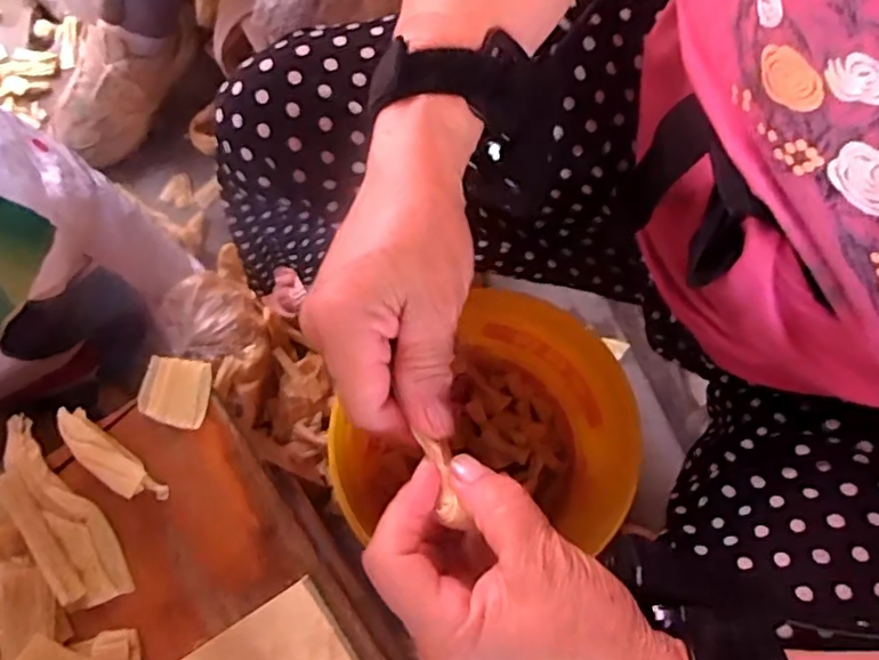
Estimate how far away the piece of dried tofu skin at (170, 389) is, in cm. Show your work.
Edges: (138, 394), (210, 393)
Real span ~ 4.0 cm
Span in the image = sqrt((210 - 138)**2 + (394 - 393)**2) = 72 px
Focal length ~ 680 px
Distance from the camera = focal length * real span / span in the image = 680 * 4.0 / 72 = 37.8 cm
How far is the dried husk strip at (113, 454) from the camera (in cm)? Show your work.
Edges: (58, 410), (164, 500)
Real span ~ 7.5 cm
Span in the image = sqrt((164 - 58)**2 + (500 - 410)**2) = 139 px
Distance from the camera = focal length * real span / span in the image = 680 * 7.5 / 139 = 36.7 cm
